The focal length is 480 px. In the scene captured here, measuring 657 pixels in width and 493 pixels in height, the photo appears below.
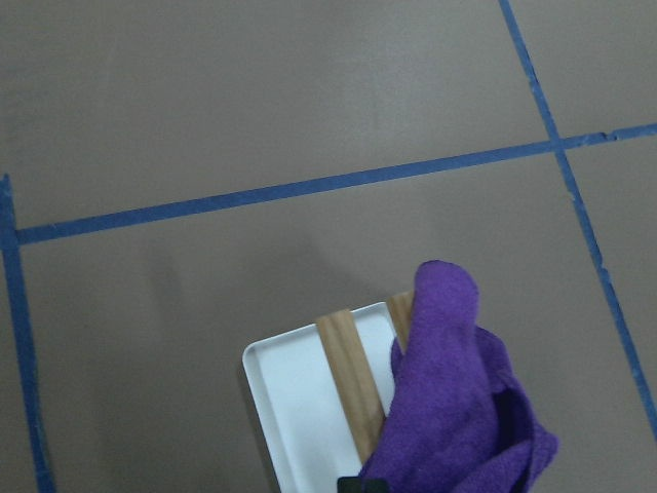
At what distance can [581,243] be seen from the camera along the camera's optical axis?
37.2cm

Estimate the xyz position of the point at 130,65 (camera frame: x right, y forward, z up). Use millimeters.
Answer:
(-138, 333, 129)

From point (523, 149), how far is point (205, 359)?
287mm

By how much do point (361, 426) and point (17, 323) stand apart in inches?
8.54

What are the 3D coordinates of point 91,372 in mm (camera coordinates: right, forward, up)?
(-142, 286, -74)

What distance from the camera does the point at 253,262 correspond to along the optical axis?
12.57 inches

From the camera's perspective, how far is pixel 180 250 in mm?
312

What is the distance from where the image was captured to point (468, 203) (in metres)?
0.360

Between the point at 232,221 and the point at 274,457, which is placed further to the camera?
the point at 232,221

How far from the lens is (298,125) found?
347 millimetres

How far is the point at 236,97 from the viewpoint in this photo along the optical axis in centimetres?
34.3

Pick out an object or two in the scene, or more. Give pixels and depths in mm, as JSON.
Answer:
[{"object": "towel", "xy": [452, 411], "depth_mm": 196}, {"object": "rod", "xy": [349, 380], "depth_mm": 219}, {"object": "tray", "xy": [292, 402], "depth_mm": 304}]

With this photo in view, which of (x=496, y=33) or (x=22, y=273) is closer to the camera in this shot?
(x=22, y=273)

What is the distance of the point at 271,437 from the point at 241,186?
0.542 feet

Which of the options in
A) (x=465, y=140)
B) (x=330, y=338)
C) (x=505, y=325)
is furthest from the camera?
(x=465, y=140)

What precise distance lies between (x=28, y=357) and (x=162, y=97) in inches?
7.41

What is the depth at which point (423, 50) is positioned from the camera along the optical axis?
15.09 inches

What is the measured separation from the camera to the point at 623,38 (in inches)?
16.89
